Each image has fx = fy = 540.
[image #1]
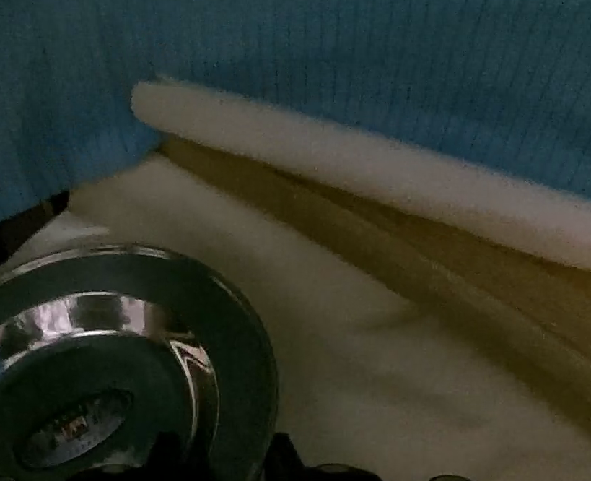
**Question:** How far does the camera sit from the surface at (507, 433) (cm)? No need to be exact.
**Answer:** 16 centimeters

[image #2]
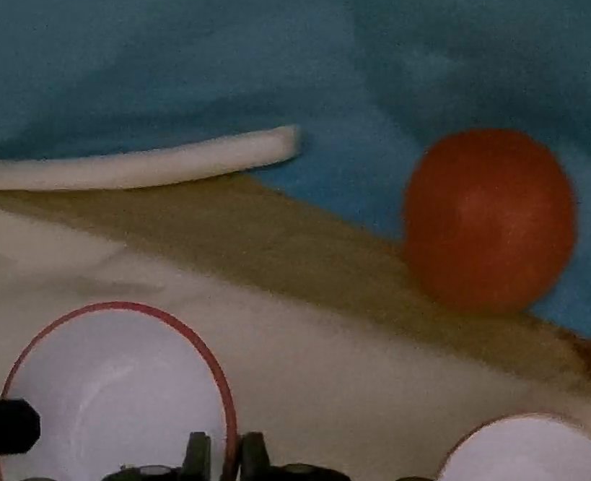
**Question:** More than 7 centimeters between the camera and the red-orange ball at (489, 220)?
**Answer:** Yes

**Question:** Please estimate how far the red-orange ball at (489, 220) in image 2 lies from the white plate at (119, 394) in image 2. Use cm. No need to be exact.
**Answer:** 13 centimeters

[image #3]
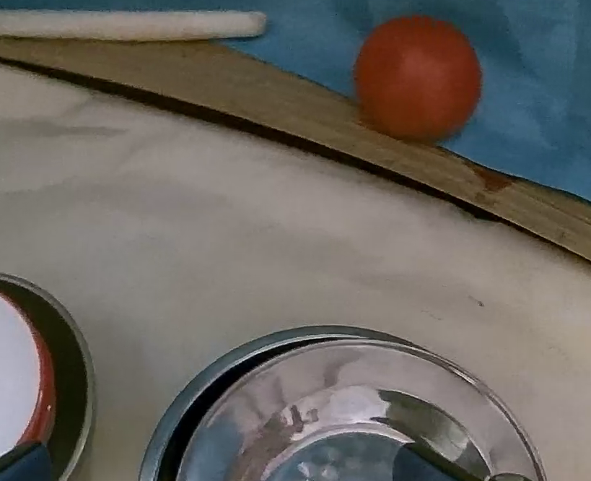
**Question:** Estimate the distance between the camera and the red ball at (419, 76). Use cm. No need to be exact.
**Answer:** 26 centimeters

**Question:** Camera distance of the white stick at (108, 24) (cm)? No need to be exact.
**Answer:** 31 centimeters

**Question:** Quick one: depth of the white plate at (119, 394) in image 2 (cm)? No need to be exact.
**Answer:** 15 centimeters

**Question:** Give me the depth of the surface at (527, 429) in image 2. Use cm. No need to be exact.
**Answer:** 19 centimeters

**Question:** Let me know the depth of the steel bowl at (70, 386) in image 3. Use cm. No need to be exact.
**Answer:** 18 centimeters

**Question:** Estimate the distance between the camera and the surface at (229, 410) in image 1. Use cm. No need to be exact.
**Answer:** 13 centimeters

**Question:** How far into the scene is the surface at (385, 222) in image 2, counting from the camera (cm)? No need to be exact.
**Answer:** 23 centimeters

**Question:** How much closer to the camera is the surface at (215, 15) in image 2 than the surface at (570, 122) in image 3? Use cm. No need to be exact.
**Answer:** 6 centimeters

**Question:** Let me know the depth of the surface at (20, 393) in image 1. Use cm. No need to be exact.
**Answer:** 15 centimeters

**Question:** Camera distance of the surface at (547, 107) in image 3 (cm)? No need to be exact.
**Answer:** 29 centimeters

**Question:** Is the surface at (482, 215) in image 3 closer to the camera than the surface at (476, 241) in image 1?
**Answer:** No

